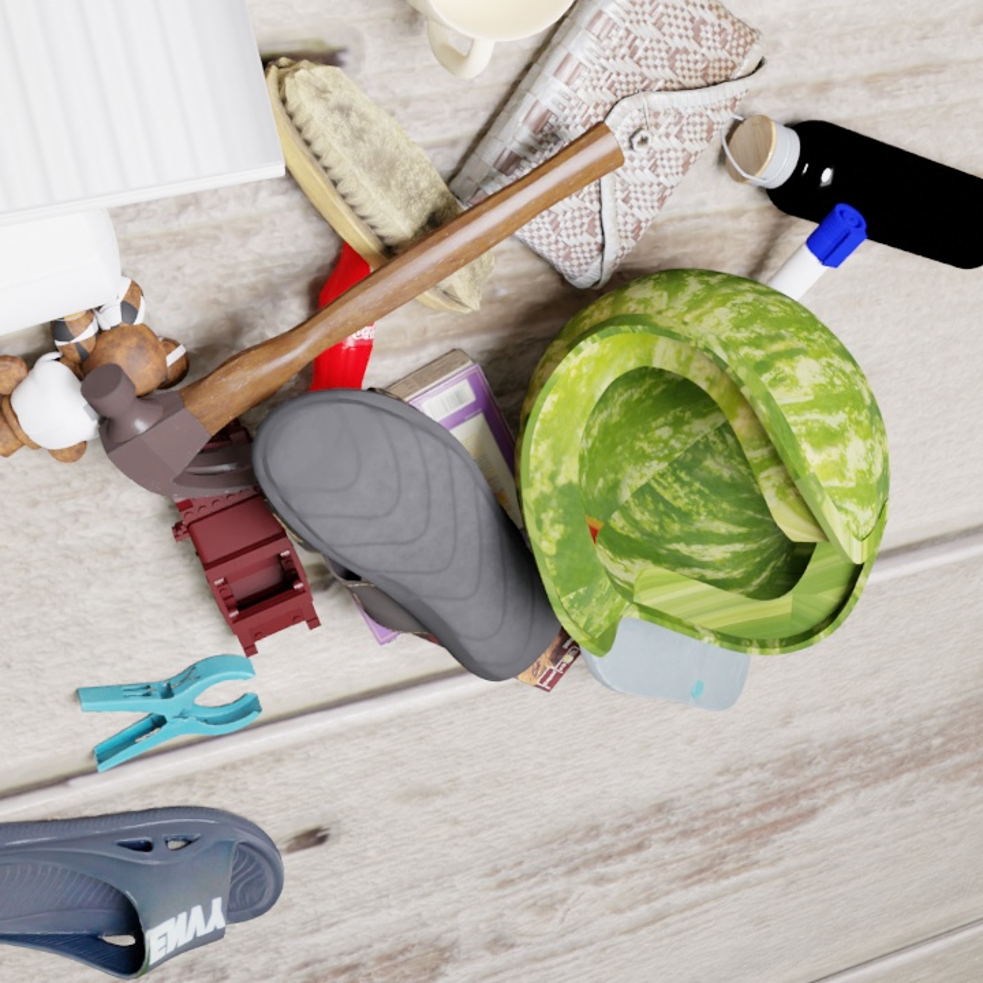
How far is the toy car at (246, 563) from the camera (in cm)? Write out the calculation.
Edge pixels: (208, 497), (287, 628)
Actual span ≈ 9.7 cm
Apparent span = √((287 - 208)² + (628 - 497)²) = 153 px
Focal length ≈ 1250 px
Depth = focal length · actual span / apparent span = 1250 · 9.7 / 153 = 79.2 cm
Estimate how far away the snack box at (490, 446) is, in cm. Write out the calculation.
Edge pixels: (405, 375), (397, 638)
Actual span ≈ 17.2 cm
Apparent span = √((405 - 397)² + (638 - 375)²) = 263 px
Depth = focal length · actual span / apparent span = 1250 · 17.2 / 263 = 81.7 cm
